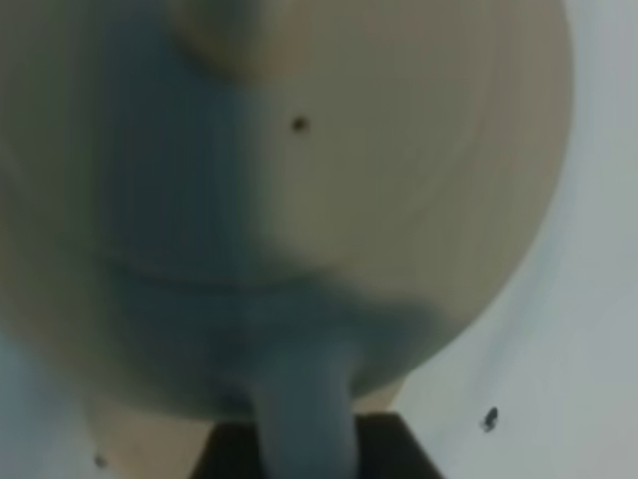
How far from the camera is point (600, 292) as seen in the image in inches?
14.62

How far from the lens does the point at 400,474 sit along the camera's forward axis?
0.329 feet

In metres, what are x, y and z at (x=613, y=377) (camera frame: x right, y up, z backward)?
(0.112, -0.052, -0.395)

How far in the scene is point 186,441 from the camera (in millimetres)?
245

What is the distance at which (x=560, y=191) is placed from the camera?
0.336 meters

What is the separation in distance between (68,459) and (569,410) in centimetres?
20.9

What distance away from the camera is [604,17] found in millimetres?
323

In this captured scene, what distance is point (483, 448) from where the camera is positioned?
35.1cm

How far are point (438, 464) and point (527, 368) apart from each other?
4.8 cm

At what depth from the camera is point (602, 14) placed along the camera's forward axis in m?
0.323

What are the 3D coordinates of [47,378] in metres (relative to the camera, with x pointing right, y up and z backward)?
(-0.061, -0.031, -0.224)

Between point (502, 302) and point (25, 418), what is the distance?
16.7 cm

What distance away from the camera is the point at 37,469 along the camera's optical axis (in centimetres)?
23.0

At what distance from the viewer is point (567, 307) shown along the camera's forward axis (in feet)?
1.180

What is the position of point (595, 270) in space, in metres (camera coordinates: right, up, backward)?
(0.097, -0.011, -0.365)
